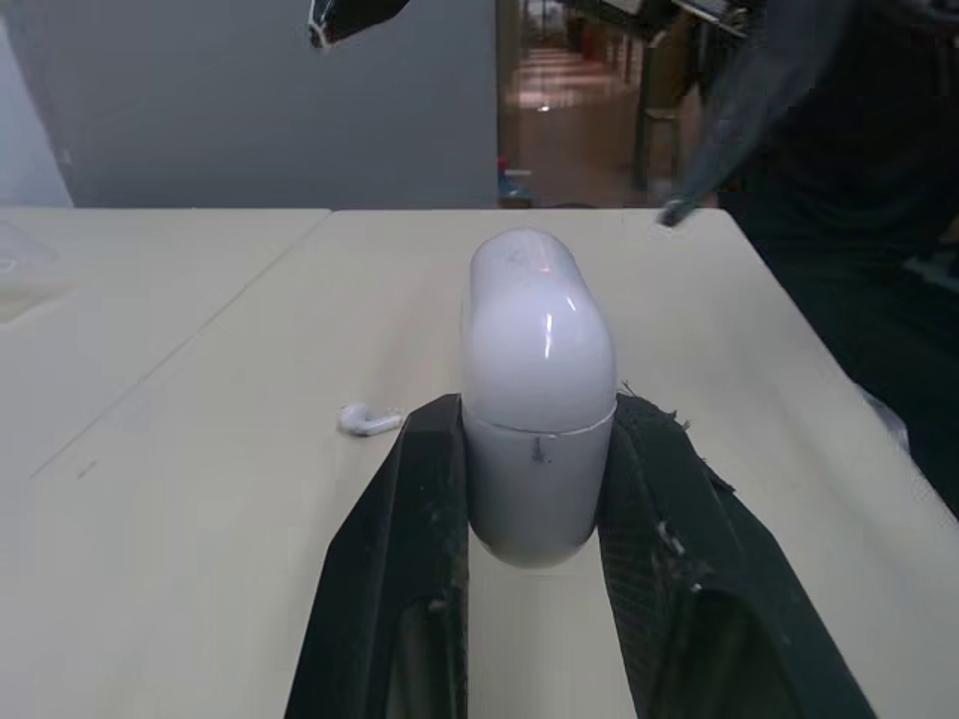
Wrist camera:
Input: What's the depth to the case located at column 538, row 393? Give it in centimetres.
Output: Approx. 7.0 centimetres.
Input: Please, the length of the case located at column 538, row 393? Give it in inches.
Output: Approx. 2.0 inches.
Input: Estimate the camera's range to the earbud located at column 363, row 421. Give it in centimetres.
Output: Approx. 28.3 centimetres.
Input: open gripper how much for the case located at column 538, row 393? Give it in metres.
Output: Approx. 0.020 metres.
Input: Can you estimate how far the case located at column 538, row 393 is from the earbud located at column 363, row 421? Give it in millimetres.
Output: Approx. 223 millimetres.
